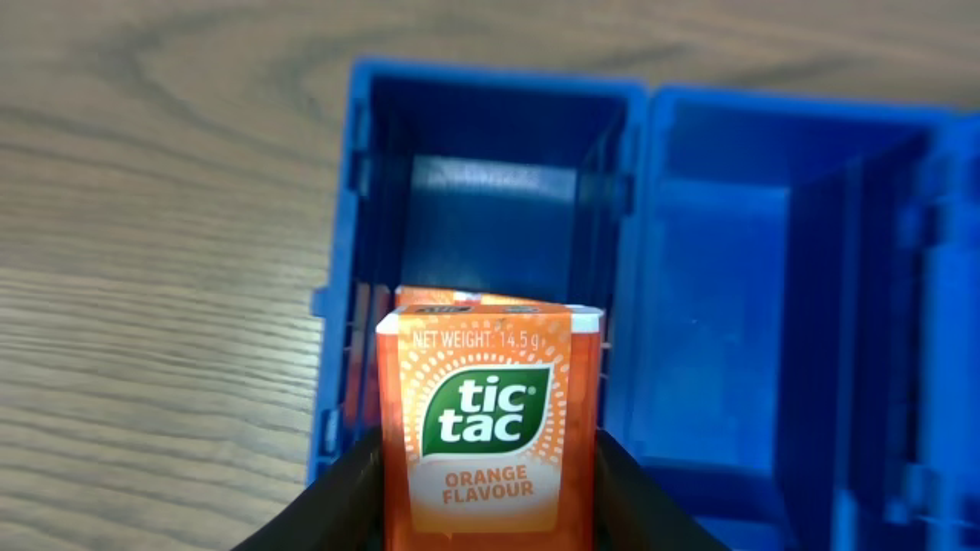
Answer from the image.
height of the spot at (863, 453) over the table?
About 4.9 centimetres
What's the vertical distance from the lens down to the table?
About 24.2 centimetres
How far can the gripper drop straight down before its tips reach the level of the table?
About 14.3 centimetres
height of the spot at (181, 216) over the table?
About 0.0 centimetres
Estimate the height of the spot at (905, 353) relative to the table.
About 6.7 centimetres
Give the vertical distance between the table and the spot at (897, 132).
About 7.7 centimetres
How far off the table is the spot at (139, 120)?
About 0.0 centimetres
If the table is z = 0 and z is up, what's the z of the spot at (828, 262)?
About 3.0 centimetres
